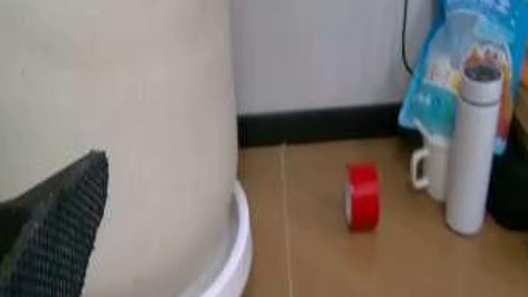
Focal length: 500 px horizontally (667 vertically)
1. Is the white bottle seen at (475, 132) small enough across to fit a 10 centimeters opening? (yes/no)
Yes
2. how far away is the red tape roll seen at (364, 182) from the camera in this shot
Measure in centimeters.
Approx. 88.0 centimeters
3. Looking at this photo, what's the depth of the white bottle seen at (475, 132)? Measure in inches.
Approx. 32.3 inches
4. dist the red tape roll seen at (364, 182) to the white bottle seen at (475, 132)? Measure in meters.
Approx. 0.193 meters
